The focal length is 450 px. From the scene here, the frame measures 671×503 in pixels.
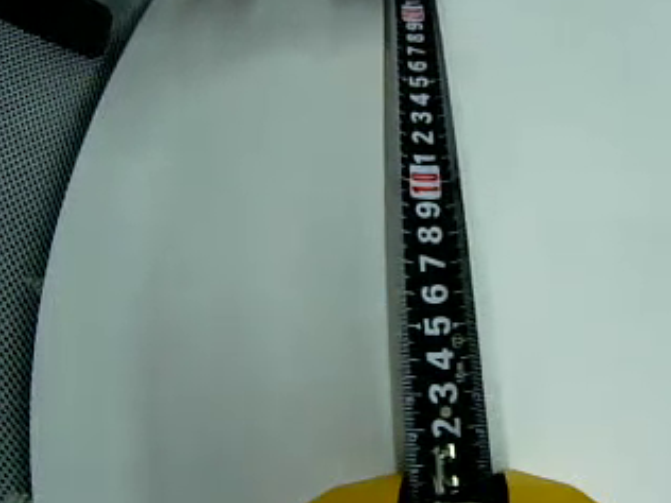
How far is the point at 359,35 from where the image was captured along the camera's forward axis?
20.7cm

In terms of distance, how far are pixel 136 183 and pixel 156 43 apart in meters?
0.114

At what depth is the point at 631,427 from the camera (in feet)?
0.366

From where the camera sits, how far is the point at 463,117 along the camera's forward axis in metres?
0.172

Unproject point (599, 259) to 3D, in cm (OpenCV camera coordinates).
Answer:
(9.0, 0.3, 13.5)

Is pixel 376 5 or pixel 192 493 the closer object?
pixel 192 493

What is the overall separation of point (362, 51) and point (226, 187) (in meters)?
0.090

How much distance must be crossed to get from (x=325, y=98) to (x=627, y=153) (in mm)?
131

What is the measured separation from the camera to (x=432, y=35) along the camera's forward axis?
0.176m

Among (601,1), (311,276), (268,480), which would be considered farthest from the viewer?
(601,1)

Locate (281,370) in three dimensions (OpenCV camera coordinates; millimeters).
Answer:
(-20, 40, 149)

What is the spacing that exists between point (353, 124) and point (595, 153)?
100 millimetres

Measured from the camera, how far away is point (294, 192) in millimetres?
176

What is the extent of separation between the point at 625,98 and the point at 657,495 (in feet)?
0.532

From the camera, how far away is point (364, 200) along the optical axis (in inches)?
6.57

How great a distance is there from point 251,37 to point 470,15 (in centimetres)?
11.8

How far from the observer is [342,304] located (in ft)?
0.501

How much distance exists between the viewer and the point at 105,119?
0.763 ft

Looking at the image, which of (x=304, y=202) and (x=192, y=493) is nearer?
(x=192, y=493)

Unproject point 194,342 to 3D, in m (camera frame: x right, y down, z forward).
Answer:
(-0.054, 0.033, 0.162)

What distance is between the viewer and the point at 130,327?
171 mm

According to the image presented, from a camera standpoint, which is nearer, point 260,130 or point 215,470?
point 215,470

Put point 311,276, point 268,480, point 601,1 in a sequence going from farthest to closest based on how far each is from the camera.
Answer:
point 601,1 → point 311,276 → point 268,480
